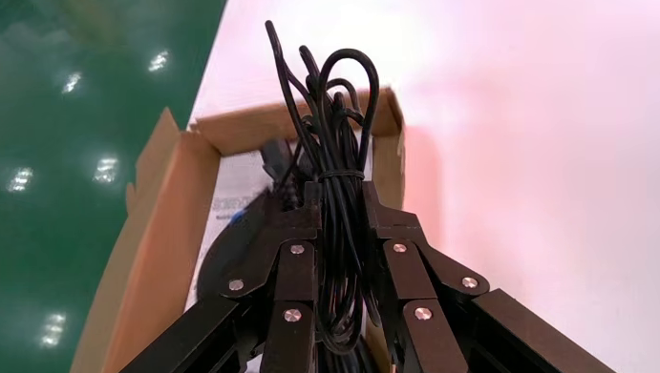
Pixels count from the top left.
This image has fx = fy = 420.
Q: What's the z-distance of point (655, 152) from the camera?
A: I'd say 27 cm.
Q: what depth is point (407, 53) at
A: It's about 40 cm away.
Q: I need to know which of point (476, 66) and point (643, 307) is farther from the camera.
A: Point (476, 66) is further away.
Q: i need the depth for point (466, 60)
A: 36 cm, roughly.
